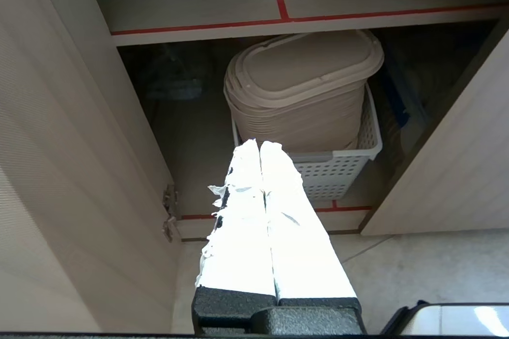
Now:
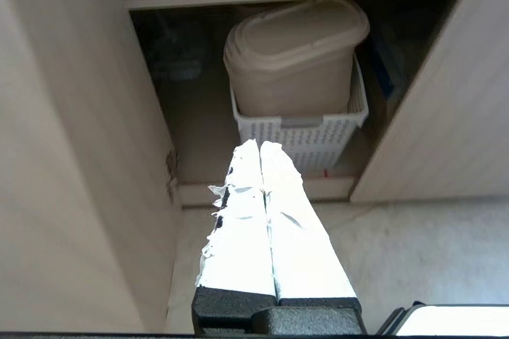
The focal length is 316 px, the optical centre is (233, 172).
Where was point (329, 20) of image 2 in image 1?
[339, 50]
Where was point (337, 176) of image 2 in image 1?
[347, 208]
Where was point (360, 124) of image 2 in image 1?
[372, 158]
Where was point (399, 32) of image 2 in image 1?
[412, 54]
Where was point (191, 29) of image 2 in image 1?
[190, 46]
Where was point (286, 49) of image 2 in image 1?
[292, 84]
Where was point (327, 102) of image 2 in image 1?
[337, 134]
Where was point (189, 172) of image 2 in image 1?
[188, 206]
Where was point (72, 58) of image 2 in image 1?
[47, 121]
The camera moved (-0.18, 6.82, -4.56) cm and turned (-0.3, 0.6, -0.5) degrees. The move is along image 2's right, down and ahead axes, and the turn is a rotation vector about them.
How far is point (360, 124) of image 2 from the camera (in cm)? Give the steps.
Match in image 1: (372, 158)
Lens distortion: small
With the camera's turn undone = (372, 158) rotated by (0.3, -0.6, 0.5) degrees = (368, 158)
Shift in y = 158 - 124 = 34 px
Pixels from centre = 158 - 172 = -14 px
Depth = (focal length × move down - pixels from centre × move ahead) / shift = (316 × 6.82 - (-14) × (-4.56)) / 34 = (2155.12 - 63.84) / 34 = 2091.28 / 34 = 61.5 cm
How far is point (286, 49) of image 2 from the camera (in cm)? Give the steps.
Match in image 1: (292, 84)
Lens distortion: small
With the camera's turn undone = (292, 84) rotated by (0.3, -0.6, 0.5) degrees = (289, 83)
Shift in y = 83 - 49 = 34 px
Pixels from centre = 83 - 172 = -89 px
Depth = (focal length × move down - pixels from centre × move ahead) / shift = (316 × 6.82 - (-89) × (-4.56)) / 34 = (2155.12 - 405.84) / 34 = 1749.28 / 34 = 51.4 cm
